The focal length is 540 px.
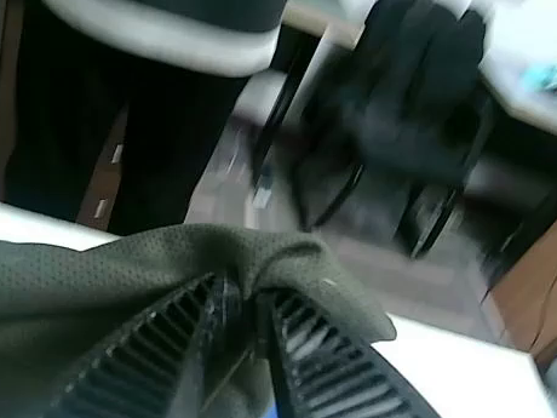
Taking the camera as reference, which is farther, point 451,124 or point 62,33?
point 451,124

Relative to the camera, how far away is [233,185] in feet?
5.684

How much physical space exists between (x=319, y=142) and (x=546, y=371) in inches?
39.52

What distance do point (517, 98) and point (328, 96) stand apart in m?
0.583

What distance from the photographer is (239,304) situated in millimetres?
131

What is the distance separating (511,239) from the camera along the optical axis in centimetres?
200.2

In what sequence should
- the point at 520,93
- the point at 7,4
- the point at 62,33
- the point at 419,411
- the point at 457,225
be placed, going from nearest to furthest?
the point at 419,411 < the point at 62,33 < the point at 7,4 < the point at 520,93 < the point at 457,225

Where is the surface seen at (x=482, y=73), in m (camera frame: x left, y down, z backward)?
(-0.658, -0.438, -1.766)

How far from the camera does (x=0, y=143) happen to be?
1.440 m

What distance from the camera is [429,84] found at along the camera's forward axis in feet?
5.757

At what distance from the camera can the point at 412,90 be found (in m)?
1.758

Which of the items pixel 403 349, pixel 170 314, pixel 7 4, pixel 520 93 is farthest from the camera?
pixel 520 93

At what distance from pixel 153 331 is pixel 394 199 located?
76.93 inches

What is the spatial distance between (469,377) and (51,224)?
0.430m

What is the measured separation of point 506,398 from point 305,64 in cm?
141.1

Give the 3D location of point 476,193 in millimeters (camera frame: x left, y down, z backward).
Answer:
(-751, -60, -2078)

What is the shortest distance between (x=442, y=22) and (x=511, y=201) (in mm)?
779

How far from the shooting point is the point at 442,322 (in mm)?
1584

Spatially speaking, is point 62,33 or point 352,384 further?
point 62,33

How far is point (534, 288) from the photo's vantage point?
1.708m

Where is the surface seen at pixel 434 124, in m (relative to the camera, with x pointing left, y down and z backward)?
(-0.521, -0.284, -1.829)

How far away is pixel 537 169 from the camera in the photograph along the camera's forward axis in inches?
78.54

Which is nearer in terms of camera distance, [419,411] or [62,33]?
[419,411]
